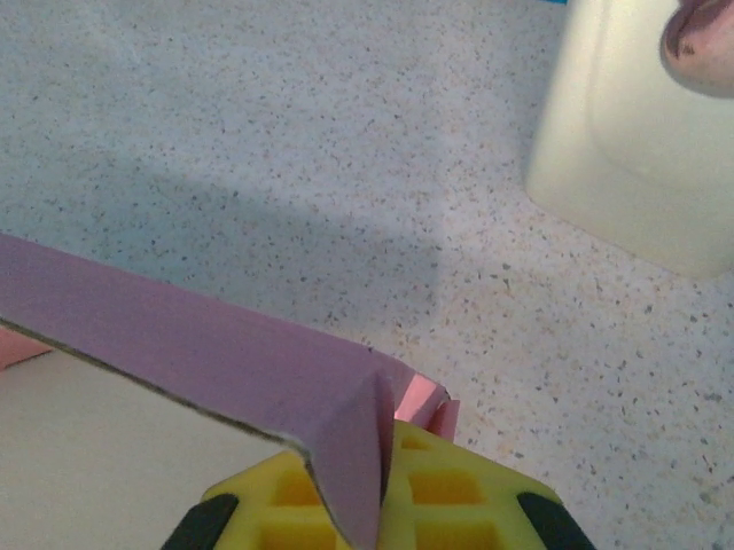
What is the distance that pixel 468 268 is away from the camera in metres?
0.243

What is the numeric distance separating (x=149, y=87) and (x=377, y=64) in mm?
178

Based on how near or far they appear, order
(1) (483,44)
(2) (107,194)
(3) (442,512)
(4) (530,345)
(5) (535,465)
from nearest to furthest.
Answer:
(3) (442,512) < (5) (535,465) < (4) (530,345) < (2) (107,194) < (1) (483,44)

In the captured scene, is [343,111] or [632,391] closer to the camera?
[632,391]

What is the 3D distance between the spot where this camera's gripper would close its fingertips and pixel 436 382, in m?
0.108

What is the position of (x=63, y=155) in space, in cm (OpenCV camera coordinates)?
(-21.7, -8.9, 31.6)

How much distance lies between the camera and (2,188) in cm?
30.5

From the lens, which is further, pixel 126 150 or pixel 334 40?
pixel 334 40

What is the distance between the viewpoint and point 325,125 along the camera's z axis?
0.308 meters

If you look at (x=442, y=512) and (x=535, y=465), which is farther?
(x=535, y=465)

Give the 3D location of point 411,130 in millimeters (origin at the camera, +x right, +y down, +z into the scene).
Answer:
(28, -100, 299)

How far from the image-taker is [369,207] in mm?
269

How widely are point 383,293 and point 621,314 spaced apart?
0.120 metres

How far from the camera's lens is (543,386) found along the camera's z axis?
209mm

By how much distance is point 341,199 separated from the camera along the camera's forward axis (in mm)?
274

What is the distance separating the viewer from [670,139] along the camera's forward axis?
0.179 meters

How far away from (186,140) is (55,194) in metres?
0.093

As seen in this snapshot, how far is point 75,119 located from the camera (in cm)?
33.4

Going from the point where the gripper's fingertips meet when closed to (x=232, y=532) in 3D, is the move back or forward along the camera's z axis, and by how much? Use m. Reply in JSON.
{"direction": "back", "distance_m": 0.037}

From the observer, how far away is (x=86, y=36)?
0.391m

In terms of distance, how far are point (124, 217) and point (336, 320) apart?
0.158m

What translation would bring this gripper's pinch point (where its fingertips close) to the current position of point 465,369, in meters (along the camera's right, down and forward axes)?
(0.045, 0.009, 0.123)

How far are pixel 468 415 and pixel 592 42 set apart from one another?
0.534ft

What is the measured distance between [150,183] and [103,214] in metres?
0.035

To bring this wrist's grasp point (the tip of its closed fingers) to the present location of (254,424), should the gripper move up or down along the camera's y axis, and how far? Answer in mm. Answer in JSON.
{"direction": "up", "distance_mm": 19}

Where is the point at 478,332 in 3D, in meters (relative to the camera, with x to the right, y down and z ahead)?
(0.055, 0.027, 0.224)

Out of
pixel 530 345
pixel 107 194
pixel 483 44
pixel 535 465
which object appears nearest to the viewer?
pixel 535 465
